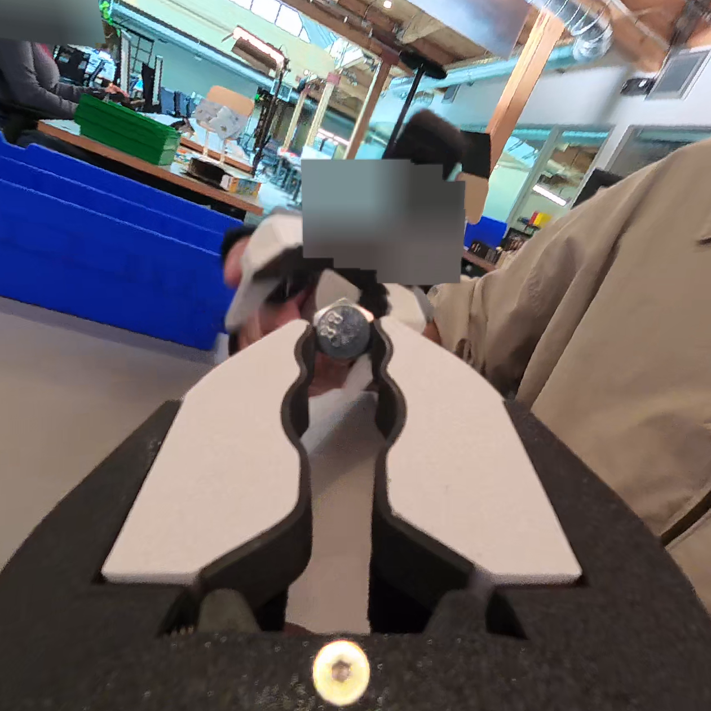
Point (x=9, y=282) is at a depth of 0.39 m.
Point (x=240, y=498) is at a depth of 0.07 m.
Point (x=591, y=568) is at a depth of 0.06 m.
